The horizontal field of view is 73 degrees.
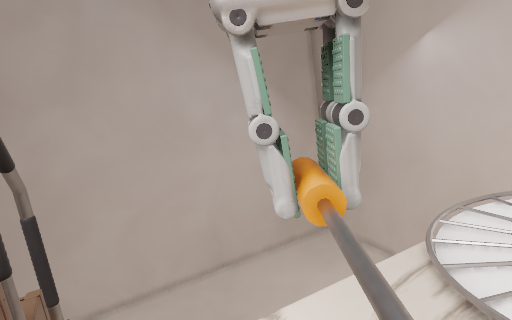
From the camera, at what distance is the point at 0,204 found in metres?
1.476

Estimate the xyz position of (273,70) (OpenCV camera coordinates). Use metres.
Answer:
(0.102, -0.521, 1.999)

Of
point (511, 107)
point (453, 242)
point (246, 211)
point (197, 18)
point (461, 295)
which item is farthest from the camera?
point (246, 211)

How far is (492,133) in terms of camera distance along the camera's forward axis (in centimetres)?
128.2

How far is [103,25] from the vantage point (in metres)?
1.572

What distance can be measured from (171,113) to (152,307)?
980mm

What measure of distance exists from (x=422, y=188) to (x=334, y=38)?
5.316ft

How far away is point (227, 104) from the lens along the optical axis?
1.895 metres

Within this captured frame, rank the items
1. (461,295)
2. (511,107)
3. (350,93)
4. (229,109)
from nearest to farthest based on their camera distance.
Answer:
(350,93)
(461,295)
(511,107)
(229,109)

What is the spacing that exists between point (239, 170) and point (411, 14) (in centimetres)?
114.1

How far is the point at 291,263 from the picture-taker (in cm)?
194.5

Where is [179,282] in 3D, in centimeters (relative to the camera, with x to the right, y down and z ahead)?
(-42.2, 67.6, 189.4)

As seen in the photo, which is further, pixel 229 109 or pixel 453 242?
pixel 229 109

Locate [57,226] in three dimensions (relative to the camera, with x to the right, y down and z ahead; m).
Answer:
(-0.917, 0.307, 1.587)

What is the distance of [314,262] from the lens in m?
1.921

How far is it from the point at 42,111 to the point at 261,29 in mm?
1630

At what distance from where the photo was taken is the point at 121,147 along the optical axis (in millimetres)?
1671

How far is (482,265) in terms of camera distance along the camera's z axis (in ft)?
1.242

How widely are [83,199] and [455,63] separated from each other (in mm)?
1717

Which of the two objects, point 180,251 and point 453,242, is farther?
point 180,251

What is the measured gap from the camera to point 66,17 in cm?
150.3

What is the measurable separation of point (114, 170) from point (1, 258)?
111.8 centimetres

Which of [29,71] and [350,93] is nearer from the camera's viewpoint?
[350,93]
